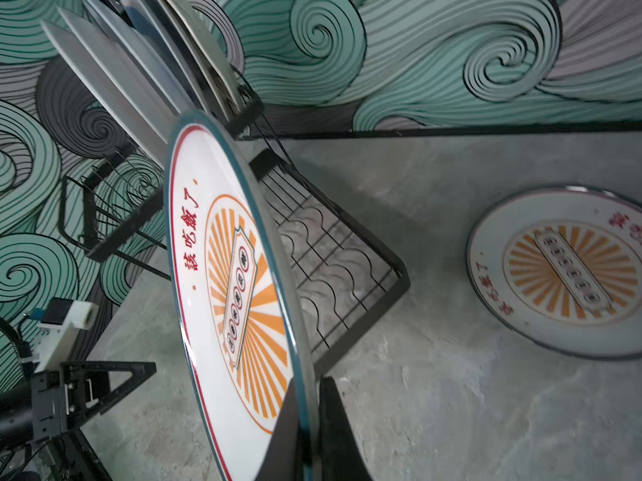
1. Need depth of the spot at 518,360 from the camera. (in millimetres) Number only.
311
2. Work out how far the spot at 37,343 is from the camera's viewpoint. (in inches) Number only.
12.3
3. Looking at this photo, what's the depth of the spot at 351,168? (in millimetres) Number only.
550
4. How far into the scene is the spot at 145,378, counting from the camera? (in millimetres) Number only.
315
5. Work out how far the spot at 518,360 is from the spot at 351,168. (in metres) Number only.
0.388
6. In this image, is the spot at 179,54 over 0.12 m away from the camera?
yes
